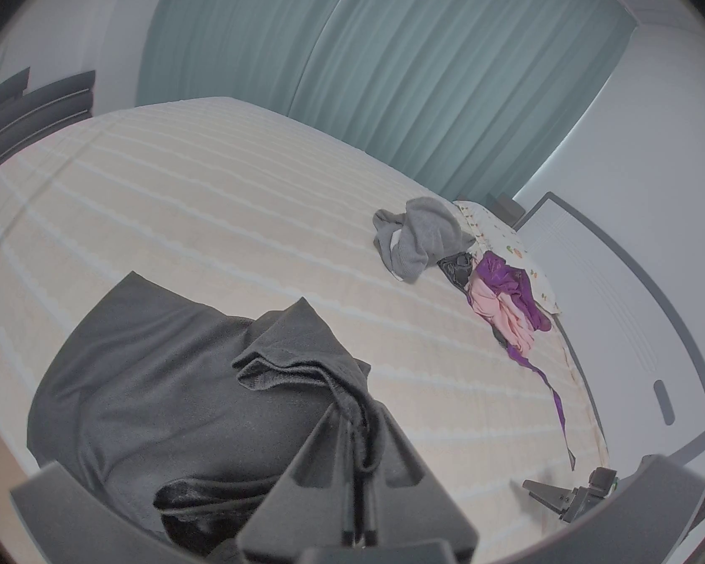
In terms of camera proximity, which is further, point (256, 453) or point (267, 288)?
point (267, 288)

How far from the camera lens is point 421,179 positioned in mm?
1409

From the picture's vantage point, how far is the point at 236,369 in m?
0.16

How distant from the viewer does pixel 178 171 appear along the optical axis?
1.083ft

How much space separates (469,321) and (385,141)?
1.33 metres

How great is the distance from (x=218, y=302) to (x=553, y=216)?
1.49 m

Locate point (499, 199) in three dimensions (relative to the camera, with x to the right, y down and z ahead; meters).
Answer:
(1.063, -0.616, 1.342)

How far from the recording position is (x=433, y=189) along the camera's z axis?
4.733ft

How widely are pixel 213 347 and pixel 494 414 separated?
0.40 meters

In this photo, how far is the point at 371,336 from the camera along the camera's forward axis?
0.28 m

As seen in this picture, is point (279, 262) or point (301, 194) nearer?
point (279, 262)

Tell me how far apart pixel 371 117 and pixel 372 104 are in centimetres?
8.6

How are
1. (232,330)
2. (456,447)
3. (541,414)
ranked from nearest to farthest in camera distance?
(232,330) < (456,447) < (541,414)

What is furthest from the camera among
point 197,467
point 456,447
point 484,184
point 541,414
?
point 484,184

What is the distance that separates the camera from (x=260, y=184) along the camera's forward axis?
1.350 feet

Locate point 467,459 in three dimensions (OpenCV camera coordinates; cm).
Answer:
(14.7, 22.6, 20.4)

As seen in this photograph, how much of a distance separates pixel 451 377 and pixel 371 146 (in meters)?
1.47

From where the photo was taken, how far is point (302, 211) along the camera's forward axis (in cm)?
40.6

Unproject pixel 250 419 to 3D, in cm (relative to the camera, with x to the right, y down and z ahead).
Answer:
(-7.8, 10.3, 13.7)

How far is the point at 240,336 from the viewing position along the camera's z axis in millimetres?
180

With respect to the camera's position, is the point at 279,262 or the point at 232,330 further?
the point at 279,262

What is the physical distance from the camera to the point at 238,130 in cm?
58.9

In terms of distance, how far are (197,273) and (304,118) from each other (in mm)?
1480
